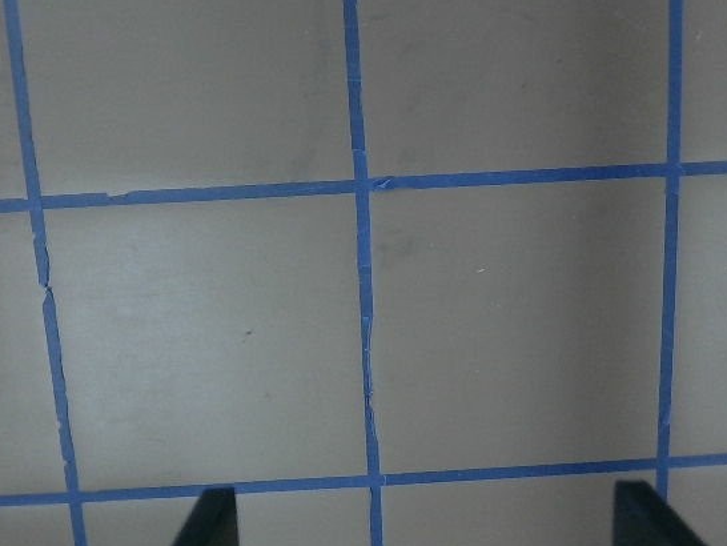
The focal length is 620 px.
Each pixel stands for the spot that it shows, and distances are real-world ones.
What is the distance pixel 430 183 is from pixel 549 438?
0.229 m

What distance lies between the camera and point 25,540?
51.1 centimetres

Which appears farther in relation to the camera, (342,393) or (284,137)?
(342,393)

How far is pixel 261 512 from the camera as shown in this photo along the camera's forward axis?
50.8cm

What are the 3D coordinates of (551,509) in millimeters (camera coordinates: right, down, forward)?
(157, 197, 510)

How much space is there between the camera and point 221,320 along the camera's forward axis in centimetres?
48.2

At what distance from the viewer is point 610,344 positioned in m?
0.487

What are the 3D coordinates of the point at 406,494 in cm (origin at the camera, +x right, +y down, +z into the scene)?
(3.6, 18.2, 50.7)

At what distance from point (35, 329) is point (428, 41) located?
1.209ft

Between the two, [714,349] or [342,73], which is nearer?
[342,73]

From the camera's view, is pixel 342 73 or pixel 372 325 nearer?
pixel 342 73

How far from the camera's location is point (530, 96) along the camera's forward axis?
455mm

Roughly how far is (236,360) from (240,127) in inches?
7.03

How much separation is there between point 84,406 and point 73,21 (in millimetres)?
289

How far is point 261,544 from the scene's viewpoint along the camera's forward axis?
1.684 ft

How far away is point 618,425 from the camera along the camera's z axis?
498 millimetres

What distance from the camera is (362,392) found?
0.492 meters

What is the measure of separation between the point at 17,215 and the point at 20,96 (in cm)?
8.6

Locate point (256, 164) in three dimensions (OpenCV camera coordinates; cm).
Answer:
(-8.0, -8.1, 46.2)

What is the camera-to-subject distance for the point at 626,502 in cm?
13.6

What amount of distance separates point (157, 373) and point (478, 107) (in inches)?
12.61
